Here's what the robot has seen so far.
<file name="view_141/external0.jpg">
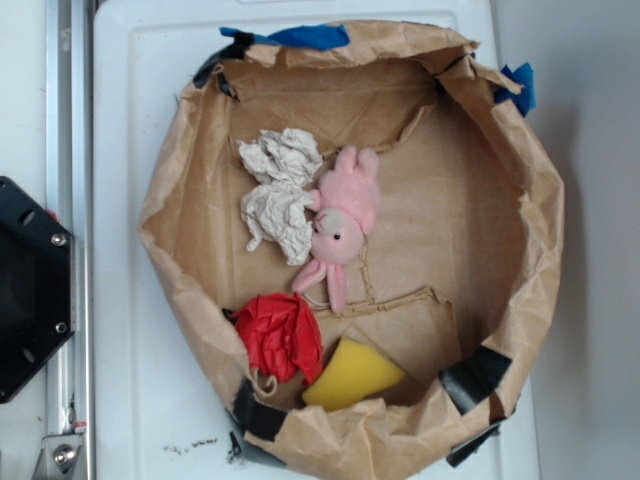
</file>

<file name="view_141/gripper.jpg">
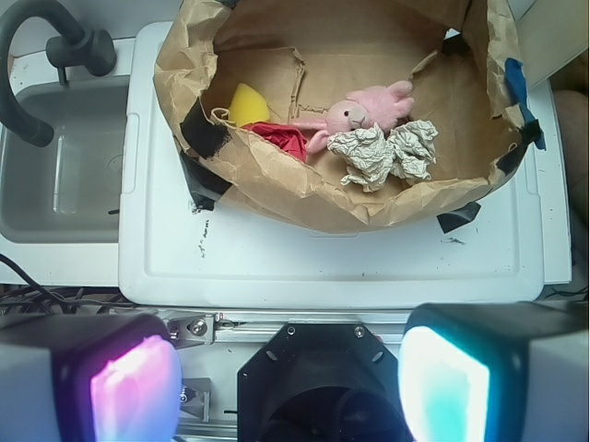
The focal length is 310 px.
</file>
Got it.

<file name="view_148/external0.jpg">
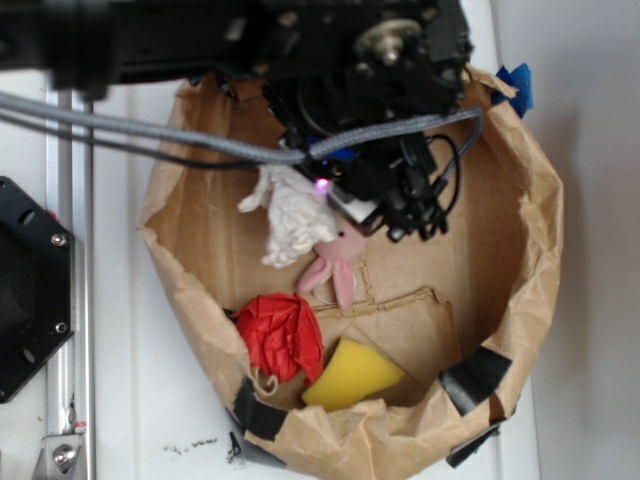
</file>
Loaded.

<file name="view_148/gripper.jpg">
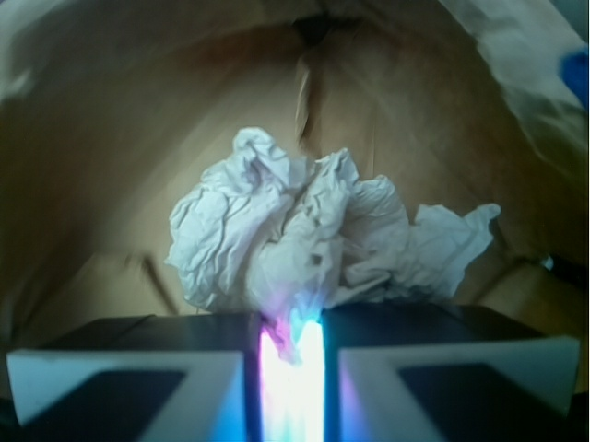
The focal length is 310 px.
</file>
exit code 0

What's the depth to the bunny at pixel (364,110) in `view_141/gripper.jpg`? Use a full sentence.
The bunny at pixel (364,110) in `view_141/gripper.jpg` is at a depth of 26.4 centimeters.
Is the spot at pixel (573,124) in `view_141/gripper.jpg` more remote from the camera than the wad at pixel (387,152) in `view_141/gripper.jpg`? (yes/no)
yes
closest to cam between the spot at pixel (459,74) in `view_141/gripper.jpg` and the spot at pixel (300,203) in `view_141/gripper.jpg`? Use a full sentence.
Comparing the spot at pixel (459,74) in `view_141/gripper.jpg` with the spot at pixel (300,203) in `view_141/gripper.jpg`, the nearer to the camera is the spot at pixel (300,203) in `view_141/gripper.jpg`.
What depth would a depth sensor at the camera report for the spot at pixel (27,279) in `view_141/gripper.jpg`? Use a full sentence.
The spot at pixel (27,279) in `view_141/gripper.jpg` has a depth from the camera of 30.1 centimeters.
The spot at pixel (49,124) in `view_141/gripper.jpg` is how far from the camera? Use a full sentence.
By my estimate, the spot at pixel (49,124) in `view_141/gripper.jpg` is 33.7 centimeters from the camera.
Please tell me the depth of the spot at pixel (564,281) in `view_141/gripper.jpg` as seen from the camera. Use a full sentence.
By my estimate, the spot at pixel (564,281) in `view_141/gripper.jpg` is 28.6 centimeters from the camera.
